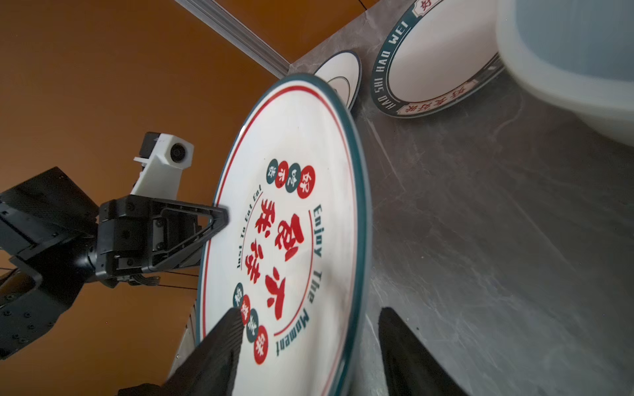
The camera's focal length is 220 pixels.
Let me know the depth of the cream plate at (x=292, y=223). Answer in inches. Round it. Around 5 in.
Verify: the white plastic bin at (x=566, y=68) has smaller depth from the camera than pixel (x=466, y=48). Yes.
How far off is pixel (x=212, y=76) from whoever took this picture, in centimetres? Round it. About 62 cm.
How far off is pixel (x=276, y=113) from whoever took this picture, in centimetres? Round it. That's 17 cm.
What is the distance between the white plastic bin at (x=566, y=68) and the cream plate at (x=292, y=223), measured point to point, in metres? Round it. ~0.14 m
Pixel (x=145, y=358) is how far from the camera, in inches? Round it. About 25 in from the camera.
